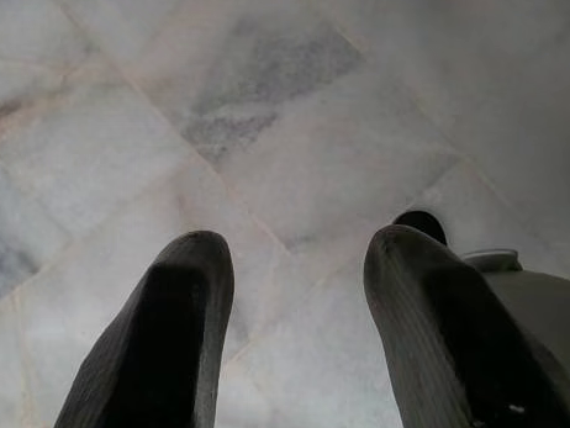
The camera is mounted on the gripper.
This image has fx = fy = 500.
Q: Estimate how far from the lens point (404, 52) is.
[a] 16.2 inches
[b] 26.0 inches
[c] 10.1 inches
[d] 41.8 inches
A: b
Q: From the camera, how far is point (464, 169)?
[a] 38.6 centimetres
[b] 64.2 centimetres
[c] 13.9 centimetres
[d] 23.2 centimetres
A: b
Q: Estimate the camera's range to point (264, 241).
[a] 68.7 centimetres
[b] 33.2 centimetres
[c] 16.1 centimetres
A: a
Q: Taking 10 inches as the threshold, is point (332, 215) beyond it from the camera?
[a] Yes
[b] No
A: a
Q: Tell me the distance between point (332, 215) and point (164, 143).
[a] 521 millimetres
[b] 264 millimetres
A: b
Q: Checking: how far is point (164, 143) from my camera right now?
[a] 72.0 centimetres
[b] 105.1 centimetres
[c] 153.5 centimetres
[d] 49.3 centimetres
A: a
